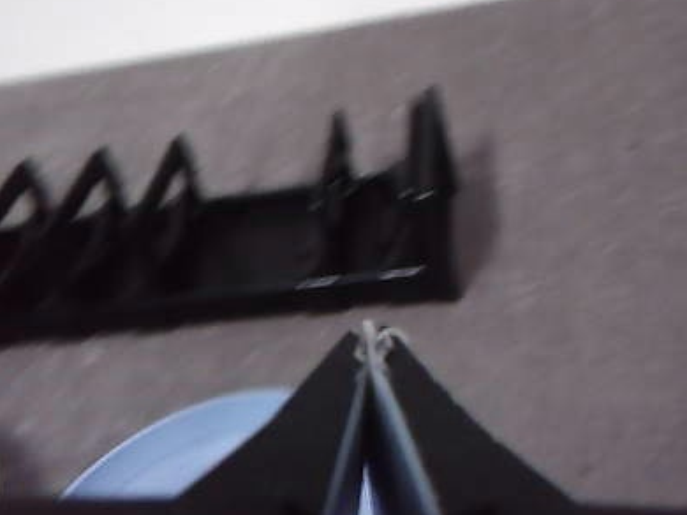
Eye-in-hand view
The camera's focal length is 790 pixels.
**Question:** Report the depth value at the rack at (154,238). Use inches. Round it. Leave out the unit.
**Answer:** 22

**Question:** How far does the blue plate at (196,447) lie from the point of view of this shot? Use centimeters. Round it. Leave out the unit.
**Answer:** 41

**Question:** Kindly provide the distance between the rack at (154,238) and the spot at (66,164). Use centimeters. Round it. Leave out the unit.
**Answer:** 21

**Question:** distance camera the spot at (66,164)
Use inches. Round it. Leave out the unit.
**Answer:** 28

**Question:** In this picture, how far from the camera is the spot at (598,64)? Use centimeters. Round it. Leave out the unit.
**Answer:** 61

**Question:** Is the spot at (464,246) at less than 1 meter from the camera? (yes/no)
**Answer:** Yes.

